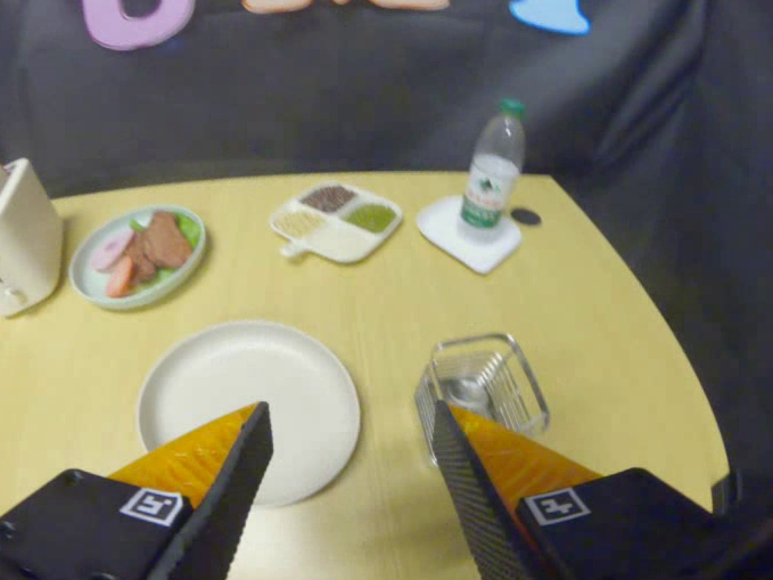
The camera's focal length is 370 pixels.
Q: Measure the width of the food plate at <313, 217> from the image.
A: about 7.1 inches
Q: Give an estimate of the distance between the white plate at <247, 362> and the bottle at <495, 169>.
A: about 15.1 inches
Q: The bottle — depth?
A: about 16.9 inches
